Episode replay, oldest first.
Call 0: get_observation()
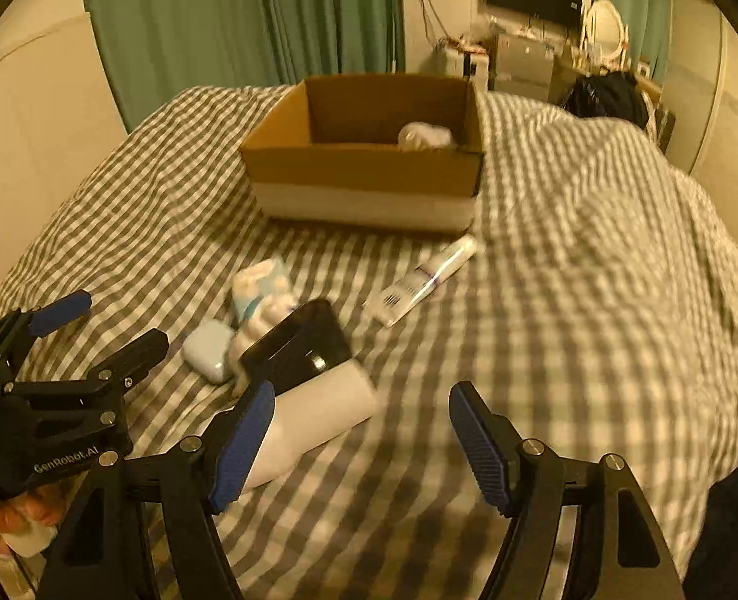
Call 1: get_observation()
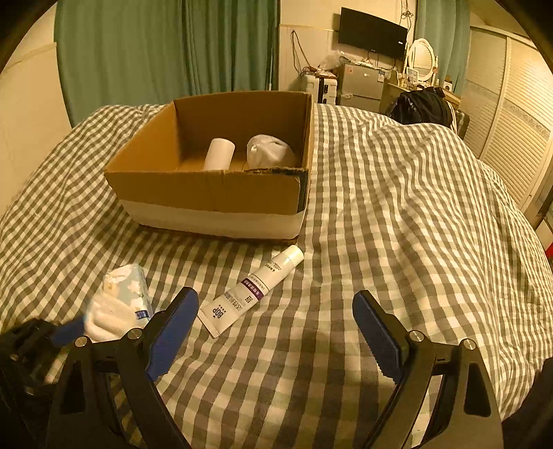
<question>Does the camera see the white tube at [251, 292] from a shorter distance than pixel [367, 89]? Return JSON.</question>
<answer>{"value": true}</answer>
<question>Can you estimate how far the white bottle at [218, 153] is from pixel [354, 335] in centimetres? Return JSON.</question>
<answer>{"value_cm": 23.2}</answer>
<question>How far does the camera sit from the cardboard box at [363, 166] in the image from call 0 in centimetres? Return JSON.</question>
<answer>{"value_cm": 23.1}</answer>
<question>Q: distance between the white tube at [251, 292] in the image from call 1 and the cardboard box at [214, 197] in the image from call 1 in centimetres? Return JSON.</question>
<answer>{"value_cm": 8.8}</answer>
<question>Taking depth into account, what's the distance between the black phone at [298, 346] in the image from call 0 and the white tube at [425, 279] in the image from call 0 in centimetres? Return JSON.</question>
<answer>{"value_cm": 12.0}</answer>
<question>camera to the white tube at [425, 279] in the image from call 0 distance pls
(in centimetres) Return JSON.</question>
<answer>{"value_cm": 24.6}</answer>
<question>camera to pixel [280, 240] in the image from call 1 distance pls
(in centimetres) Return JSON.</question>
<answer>{"value_cm": 22.5}</answer>
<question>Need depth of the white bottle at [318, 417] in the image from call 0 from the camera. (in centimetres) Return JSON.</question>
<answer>{"value_cm": 14.1}</answer>
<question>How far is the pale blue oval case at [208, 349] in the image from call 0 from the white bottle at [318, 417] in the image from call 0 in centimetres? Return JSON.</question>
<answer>{"value_cm": 12.2}</answer>
